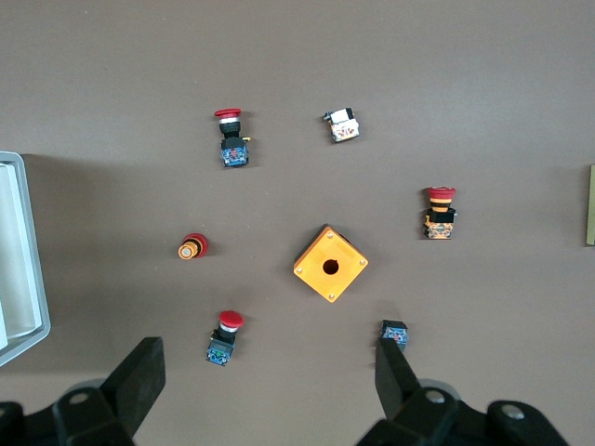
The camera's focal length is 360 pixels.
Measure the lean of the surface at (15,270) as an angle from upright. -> Approximately 41°.
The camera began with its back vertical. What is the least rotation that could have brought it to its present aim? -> Approximately 81°.
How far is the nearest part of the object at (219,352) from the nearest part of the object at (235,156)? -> Approximately 0.258 m.
